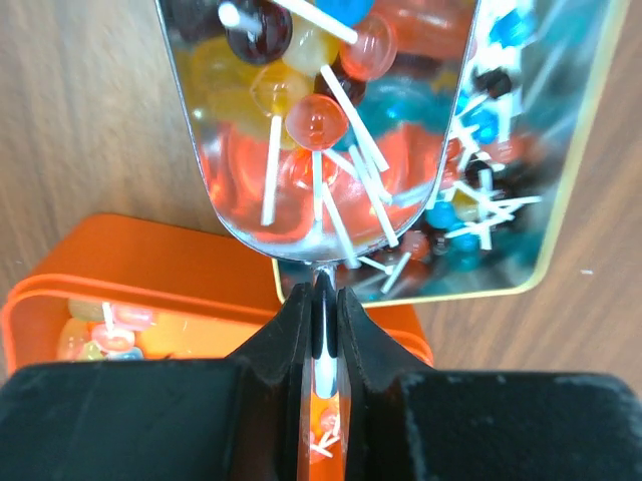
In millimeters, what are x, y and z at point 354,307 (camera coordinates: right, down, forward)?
(8, 18, 118)

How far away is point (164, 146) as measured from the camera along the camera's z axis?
0.179m

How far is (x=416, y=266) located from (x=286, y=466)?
5.56 inches

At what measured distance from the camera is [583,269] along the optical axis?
0.237 metres

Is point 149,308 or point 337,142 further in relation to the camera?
point 149,308

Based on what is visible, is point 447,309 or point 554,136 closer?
point 554,136

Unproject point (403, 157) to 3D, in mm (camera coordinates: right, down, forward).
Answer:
(20, -24, 107)

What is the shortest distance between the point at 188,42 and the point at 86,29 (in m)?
0.092

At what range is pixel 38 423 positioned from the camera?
31 mm

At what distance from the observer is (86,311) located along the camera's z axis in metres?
0.210

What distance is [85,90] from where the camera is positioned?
0.539 ft

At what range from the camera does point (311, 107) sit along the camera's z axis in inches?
3.94

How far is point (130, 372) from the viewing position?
0.112ft

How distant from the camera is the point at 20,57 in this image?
0.156 m

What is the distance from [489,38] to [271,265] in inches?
5.35

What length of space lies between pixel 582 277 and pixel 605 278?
1.6 centimetres

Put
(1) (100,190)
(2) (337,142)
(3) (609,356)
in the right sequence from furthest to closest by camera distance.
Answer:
(3) (609,356) > (1) (100,190) > (2) (337,142)

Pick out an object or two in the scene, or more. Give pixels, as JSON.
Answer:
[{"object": "clear plastic scoop", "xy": [301, 216]}]
